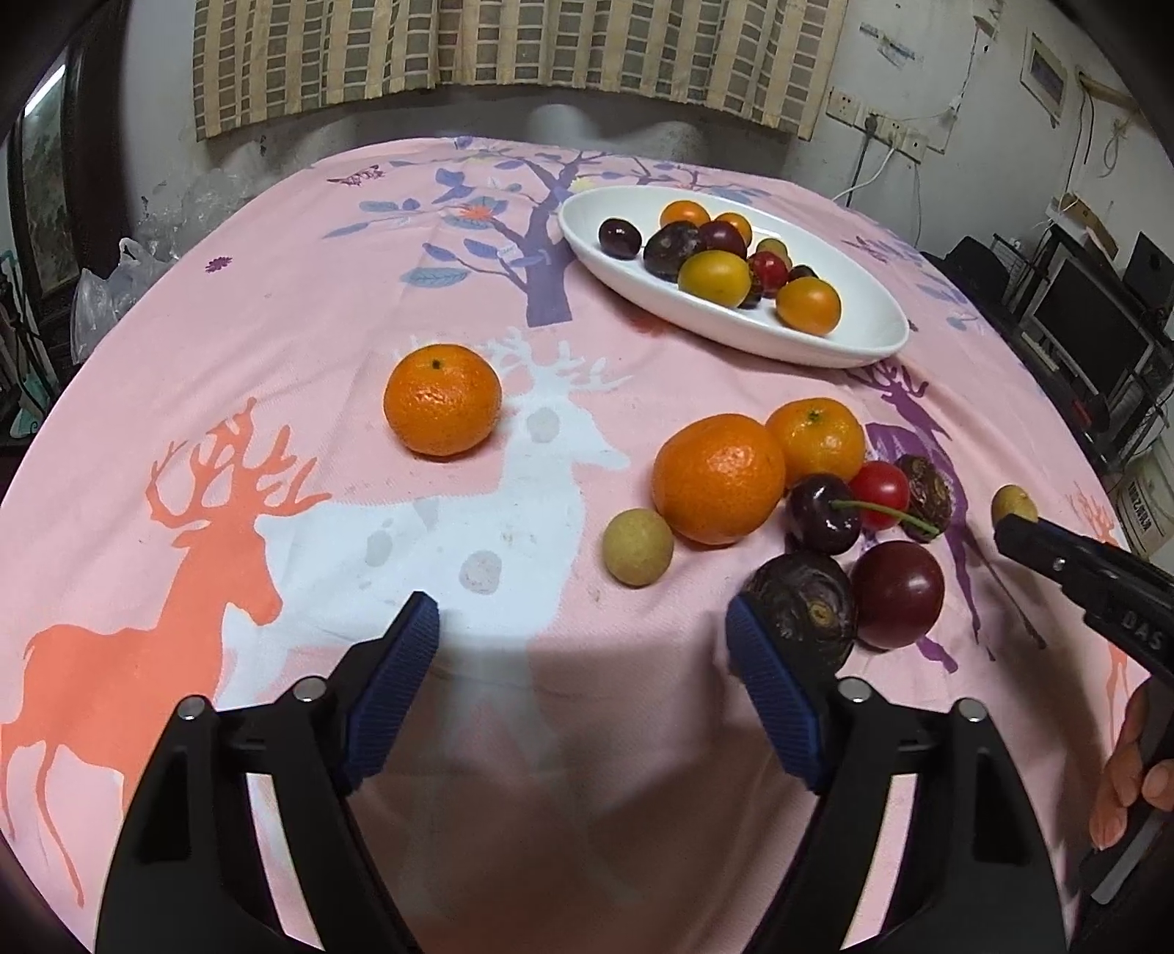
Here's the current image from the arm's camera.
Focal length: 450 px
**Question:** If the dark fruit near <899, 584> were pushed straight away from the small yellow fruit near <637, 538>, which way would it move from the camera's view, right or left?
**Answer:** right

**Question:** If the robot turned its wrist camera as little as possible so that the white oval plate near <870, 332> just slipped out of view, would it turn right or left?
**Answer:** left

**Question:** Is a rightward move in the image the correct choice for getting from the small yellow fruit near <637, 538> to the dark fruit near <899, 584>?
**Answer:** yes

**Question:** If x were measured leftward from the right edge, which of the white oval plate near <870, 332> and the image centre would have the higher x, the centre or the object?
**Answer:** the centre

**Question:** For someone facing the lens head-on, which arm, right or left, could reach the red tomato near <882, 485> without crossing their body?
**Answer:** left

